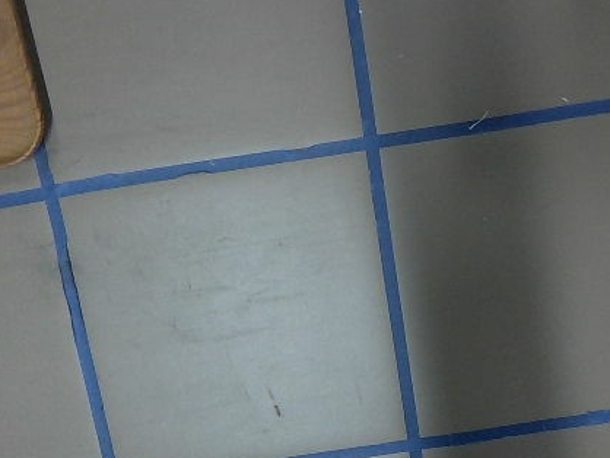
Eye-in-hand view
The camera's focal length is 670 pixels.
**Question:** If I'm looking through this camera, how far away is point x=242, y=183?
**Answer:** ~50.6 centimetres.

**Question:** From the camera, how far is point x=553, y=200?
**Answer:** ~48.6 centimetres.

**Question:** what depth is point x=97, y=111 at
**Answer:** ~50.9 centimetres.

**Question:** Tell me the distance between the camera and point x=415, y=113.
**Answer:** ~48.7 centimetres.

